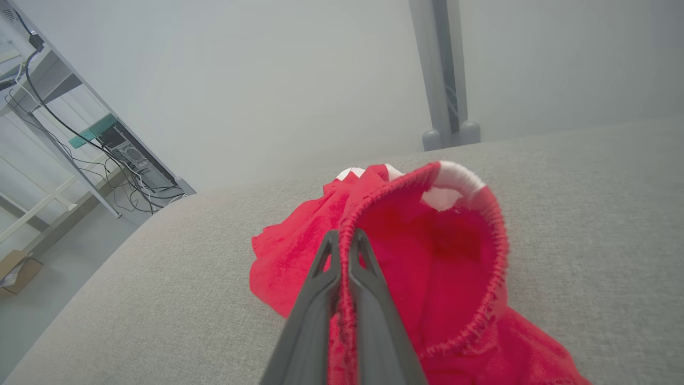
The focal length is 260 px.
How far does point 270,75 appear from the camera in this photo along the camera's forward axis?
558mm

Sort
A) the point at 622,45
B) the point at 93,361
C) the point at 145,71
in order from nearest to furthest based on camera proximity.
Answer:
the point at 93,361
the point at 622,45
the point at 145,71

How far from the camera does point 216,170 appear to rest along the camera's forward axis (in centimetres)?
83.6

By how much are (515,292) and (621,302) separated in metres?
0.052

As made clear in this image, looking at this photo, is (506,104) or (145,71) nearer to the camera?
(506,104)

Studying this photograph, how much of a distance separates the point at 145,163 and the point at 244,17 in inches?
41.17

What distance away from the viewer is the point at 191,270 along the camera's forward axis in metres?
0.313

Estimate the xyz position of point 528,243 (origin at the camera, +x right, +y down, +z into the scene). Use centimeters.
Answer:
(13.5, 3.9, 18.3)

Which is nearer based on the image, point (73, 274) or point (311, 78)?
point (311, 78)

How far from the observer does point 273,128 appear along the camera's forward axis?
0.664 metres

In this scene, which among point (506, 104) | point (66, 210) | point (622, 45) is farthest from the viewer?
point (66, 210)

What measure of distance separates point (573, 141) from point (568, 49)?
8.67 inches

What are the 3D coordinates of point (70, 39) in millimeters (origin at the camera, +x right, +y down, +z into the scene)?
(-671, -374, 612)

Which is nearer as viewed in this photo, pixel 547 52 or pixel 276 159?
pixel 547 52

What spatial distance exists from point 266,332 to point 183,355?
0.270ft

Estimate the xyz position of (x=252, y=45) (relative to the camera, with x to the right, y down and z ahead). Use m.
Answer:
(-0.175, -0.289, 0.522)

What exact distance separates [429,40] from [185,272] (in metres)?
0.500

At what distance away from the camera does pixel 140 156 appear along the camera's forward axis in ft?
3.904

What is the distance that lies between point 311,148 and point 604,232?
0.580 m

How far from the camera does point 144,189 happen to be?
4.190ft

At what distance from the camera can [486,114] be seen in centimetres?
47.9

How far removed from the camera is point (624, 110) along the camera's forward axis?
0.390 meters

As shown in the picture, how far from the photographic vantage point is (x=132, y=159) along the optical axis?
3.940 ft
